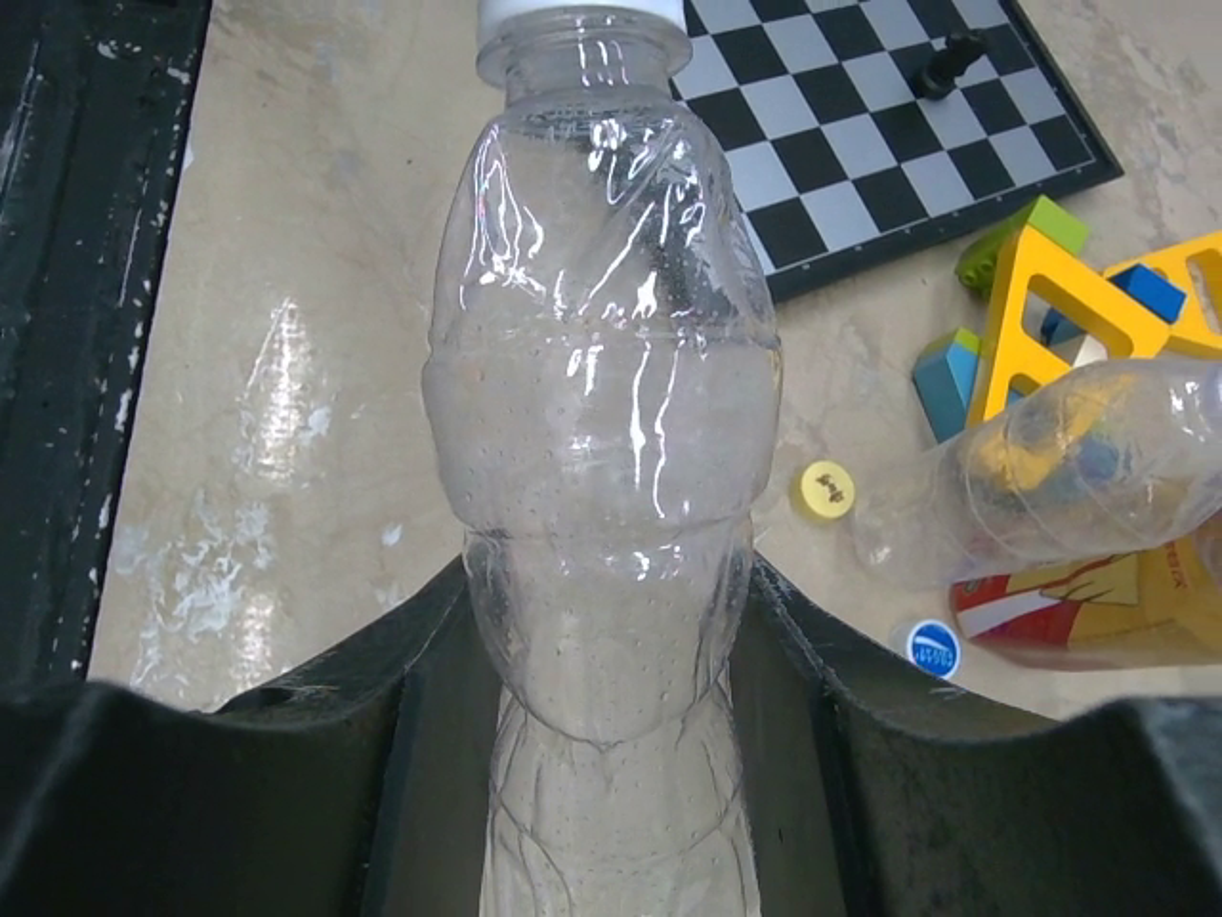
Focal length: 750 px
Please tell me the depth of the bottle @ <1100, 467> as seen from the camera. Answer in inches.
9.1
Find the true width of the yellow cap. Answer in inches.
1.1
